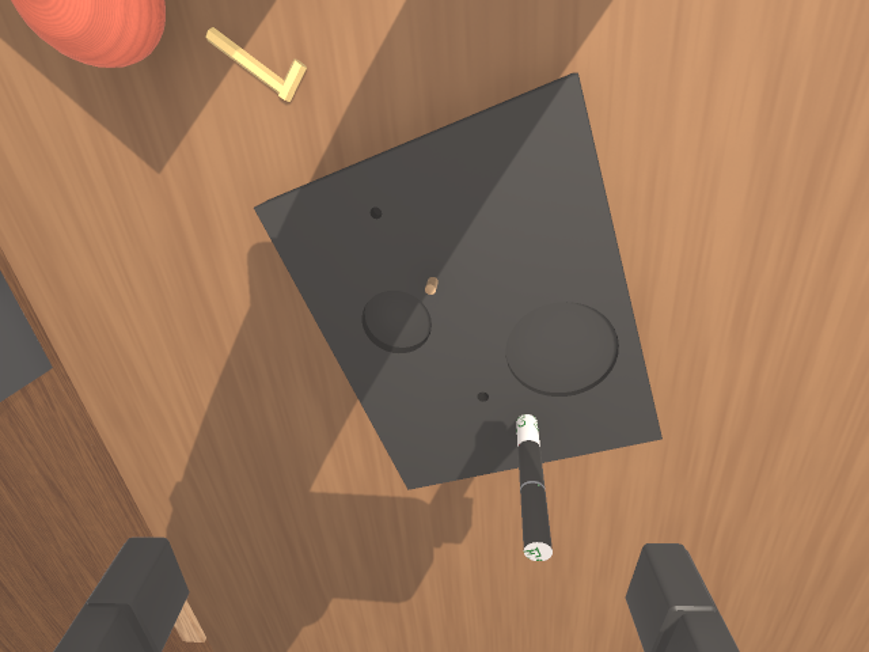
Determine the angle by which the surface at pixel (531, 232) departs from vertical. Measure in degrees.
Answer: 90
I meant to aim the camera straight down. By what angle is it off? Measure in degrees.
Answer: 28
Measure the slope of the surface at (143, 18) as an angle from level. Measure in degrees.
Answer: 79
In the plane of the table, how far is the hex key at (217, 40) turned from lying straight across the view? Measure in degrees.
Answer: 35
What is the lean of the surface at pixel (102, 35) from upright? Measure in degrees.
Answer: 39
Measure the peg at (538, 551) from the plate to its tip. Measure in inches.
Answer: 3
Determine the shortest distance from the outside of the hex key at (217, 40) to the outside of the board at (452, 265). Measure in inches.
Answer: 1
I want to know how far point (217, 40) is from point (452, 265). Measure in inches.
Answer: 5
